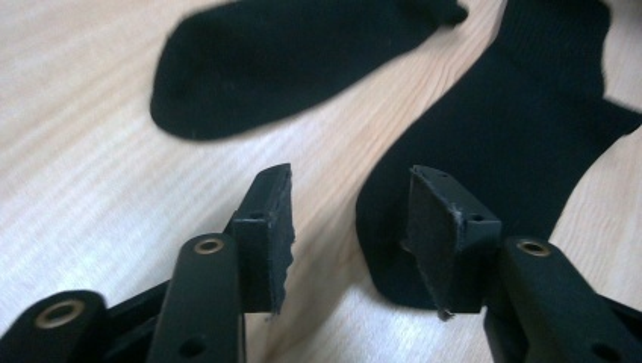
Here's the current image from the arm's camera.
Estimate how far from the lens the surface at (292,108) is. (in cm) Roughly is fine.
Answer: 15 cm
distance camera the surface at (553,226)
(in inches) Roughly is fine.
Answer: 6 in
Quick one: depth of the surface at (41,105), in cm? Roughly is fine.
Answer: 13 cm
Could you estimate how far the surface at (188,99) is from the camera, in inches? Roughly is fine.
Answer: 6 in
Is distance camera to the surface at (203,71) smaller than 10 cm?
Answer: no
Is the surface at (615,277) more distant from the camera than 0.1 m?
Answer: yes
